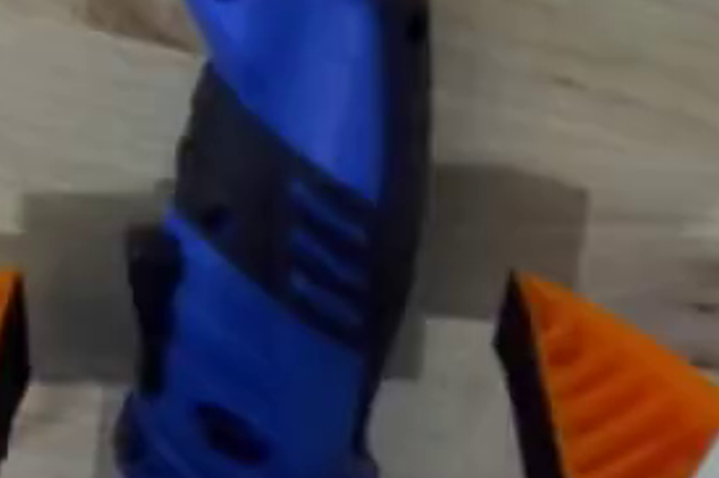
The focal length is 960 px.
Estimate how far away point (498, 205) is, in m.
0.214
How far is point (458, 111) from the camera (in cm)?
20.5
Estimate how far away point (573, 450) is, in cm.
13.6
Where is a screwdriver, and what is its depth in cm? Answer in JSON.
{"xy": [278, 293], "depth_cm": 18.0}
